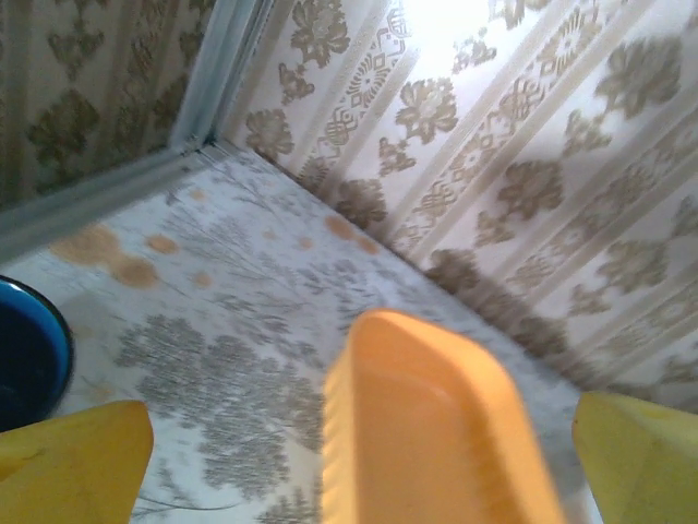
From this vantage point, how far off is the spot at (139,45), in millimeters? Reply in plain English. The z-distance from the camera to the spot at (139,45) is 370 mm.
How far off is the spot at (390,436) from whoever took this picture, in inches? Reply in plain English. From the lens, the spot at (390,436) is about 13 in away.
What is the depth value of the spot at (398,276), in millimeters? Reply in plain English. Along the camera's viewing axis, the spot at (398,276) is 498 mm out.
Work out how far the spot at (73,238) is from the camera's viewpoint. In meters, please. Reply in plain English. Measured from the camera, the spot at (73,238) is 0.31 m away.
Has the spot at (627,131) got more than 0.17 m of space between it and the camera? Yes.
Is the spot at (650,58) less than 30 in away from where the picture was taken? Yes.
